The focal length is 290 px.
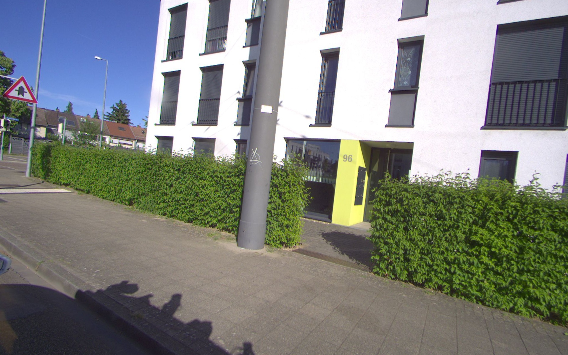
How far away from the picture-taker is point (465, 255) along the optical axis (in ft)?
13.5

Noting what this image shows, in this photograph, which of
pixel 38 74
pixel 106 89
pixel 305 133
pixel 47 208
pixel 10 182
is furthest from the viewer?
pixel 106 89

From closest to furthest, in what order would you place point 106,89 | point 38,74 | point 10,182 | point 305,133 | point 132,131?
point 305,133 → point 10,182 → point 38,74 → point 106,89 → point 132,131

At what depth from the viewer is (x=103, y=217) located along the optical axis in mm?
6752

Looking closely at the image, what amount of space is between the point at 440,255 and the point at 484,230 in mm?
666

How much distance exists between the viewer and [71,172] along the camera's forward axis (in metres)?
10.6

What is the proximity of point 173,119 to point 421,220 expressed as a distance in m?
11.9

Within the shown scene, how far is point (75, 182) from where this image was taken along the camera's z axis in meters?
10.7

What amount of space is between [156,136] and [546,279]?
14.0 meters

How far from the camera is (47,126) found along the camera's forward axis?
52.1 m

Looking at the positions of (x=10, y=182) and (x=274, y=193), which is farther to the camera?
(x=10, y=182)

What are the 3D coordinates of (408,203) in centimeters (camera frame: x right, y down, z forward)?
(186, 26, 442)

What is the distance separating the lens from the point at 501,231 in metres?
3.83

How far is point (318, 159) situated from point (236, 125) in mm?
3739

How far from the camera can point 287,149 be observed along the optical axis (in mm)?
10043

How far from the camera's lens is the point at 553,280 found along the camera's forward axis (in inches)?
140

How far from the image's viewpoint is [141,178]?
7996 millimetres

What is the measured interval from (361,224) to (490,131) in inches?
160

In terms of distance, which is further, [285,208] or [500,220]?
[285,208]

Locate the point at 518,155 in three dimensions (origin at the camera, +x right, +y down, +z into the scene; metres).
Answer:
(5.27, -0.65, 6.59)

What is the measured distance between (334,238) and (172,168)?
4360 mm

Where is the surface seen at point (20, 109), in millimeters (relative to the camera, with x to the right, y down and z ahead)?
(-28411, -7888, 31283)

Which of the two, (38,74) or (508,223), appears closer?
(508,223)
